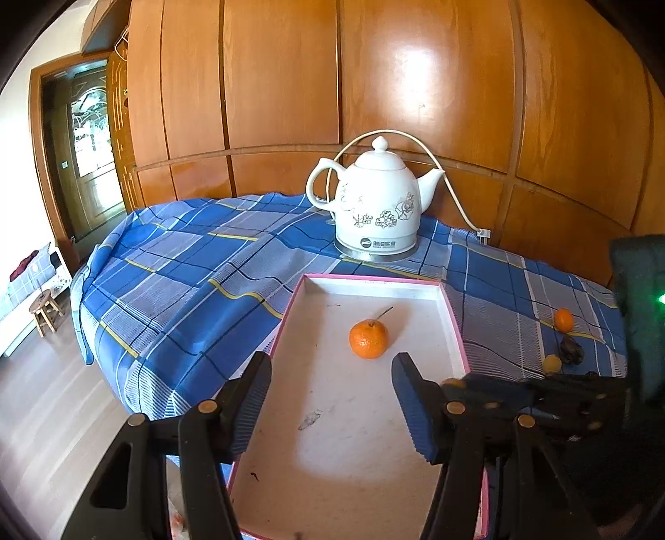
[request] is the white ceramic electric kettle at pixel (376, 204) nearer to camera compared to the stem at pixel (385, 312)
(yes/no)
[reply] No.
